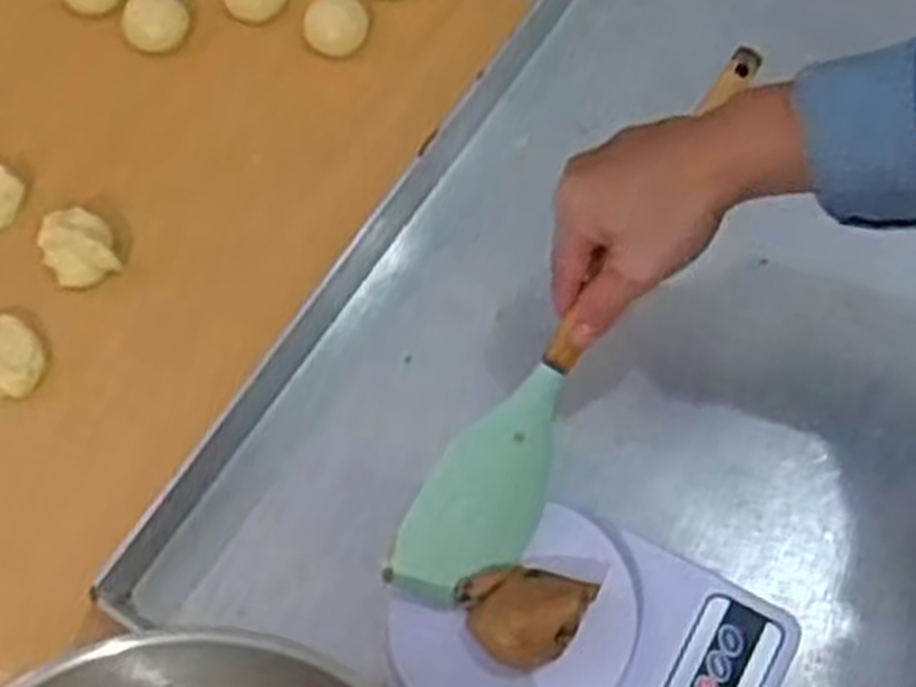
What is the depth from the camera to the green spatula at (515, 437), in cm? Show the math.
Opposite edges: (760, 58), (420, 603)
Physical span parallel to the image plane ≈ 31.5 cm
Span in pixels = √((760 − 420)² + (603 − 58)²) = 642 px
Focal length ≈ 1190 px
Distance = focal length × physical span ÷ span in pixels = 1190 × 31.5 ÷ 642 = 58.4 cm
